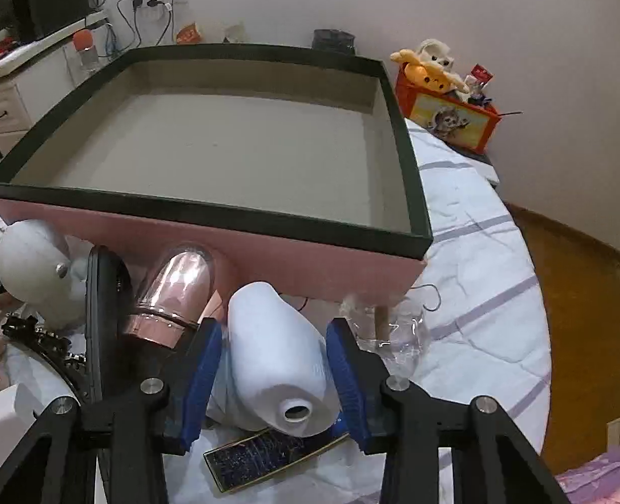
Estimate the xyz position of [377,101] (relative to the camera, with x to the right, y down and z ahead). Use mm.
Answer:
(70, -147, 277)

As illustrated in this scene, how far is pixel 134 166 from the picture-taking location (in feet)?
0.70

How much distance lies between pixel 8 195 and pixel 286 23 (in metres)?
1.06

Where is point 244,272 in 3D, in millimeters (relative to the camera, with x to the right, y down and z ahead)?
(-34, 11, 157)

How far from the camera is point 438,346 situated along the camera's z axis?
0.16m

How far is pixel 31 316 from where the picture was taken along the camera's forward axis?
0.13 meters

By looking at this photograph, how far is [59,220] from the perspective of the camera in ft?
0.46

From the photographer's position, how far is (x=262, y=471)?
0.11m

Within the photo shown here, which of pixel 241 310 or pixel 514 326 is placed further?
pixel 514 326

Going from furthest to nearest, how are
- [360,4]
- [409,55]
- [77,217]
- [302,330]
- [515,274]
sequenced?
1. [360,4]
2. [409,55]
3. [515,274]
4. [77,217]
5. [302,330]

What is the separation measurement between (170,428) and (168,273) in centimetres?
8.5

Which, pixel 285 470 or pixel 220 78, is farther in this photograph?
pixel 220 78

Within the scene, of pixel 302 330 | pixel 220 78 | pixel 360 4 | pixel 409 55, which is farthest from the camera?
pixel 360 4

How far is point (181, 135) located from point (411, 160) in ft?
0.63

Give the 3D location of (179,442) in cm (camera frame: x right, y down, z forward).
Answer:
(-2.9, 4.5, 5.8)

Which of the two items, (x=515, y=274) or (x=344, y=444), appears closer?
(x=344, y=444)

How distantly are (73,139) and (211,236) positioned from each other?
206 mm

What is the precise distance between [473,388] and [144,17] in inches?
53.74

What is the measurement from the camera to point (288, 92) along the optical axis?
0.30 m

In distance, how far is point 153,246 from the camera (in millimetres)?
147

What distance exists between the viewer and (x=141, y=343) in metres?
0.12

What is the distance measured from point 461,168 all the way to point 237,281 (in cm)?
23.5

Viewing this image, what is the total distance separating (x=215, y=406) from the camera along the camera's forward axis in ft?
0.36
